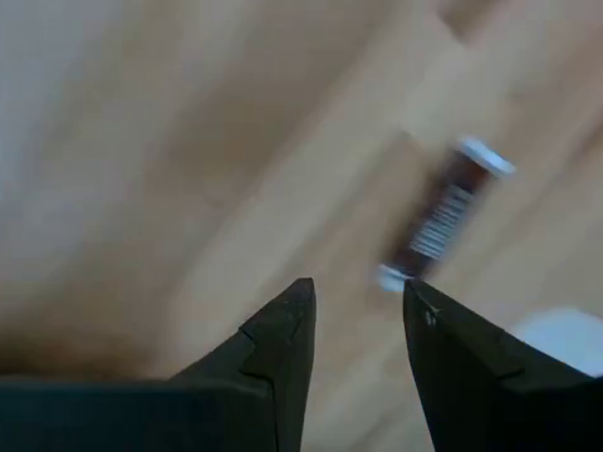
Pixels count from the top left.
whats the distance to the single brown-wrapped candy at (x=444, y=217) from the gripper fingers approximately 4 inches
